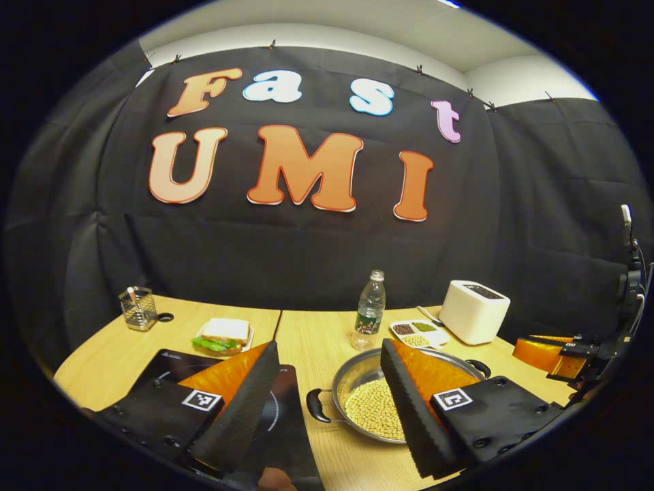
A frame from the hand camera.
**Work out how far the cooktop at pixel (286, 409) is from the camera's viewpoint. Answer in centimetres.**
That's 23 centimetres.

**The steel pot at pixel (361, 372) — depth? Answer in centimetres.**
The steel pot at pixel (361, 372) sits about 34 centimetres away.

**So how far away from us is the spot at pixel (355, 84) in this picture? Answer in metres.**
Roughly 0.66 metres.

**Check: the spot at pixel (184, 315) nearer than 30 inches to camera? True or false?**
true

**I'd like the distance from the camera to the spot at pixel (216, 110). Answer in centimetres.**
It's about 59 centimetres away.

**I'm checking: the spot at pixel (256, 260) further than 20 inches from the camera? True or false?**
true

